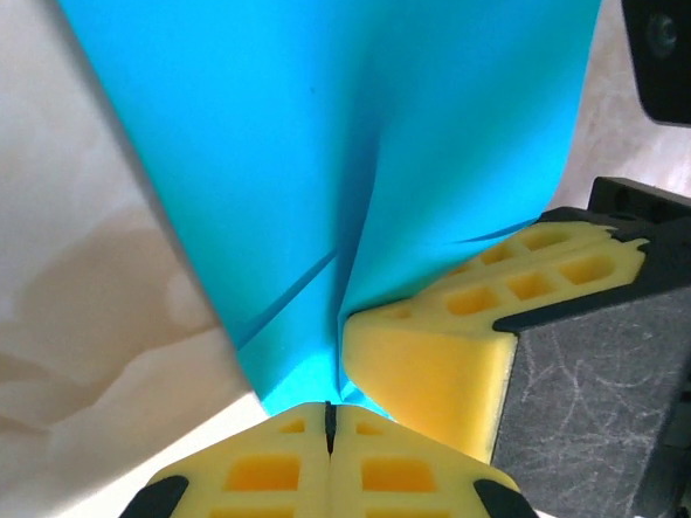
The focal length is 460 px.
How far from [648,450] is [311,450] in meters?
0.067

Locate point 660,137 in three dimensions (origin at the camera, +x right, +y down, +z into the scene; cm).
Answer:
(14.0, -5.4, 20.8)

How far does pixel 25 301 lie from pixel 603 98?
0.182m

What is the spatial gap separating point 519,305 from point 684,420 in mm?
42

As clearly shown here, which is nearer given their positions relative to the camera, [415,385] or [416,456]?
[416,456]

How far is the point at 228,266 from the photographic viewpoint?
88mm

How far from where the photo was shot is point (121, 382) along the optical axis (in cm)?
8.1

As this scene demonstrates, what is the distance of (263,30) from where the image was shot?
76mm

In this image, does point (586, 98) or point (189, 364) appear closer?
point (189, 364)

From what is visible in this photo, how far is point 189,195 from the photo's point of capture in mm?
79

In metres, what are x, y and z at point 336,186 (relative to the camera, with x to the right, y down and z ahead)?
(-0.002, -0.015, 0.095)

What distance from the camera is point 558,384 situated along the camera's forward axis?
0.084m

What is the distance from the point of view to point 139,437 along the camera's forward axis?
8.7 cm

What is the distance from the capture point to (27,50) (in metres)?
0.059

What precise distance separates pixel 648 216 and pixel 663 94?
0.101 feet

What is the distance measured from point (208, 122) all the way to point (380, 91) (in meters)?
0.034

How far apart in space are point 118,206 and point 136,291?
15 mm

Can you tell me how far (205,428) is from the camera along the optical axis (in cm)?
9.6

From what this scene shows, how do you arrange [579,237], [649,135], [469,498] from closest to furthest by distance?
[469,498], [579,237], [649,135]

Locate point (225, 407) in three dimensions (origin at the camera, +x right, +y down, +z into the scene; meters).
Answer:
(-0.026, 0.032, 0.098)

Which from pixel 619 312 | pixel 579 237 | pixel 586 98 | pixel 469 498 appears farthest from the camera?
pixel 586 98

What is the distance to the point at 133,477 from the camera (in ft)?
0.291

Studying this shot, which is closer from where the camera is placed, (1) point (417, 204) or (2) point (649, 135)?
(1) point (417, 204)
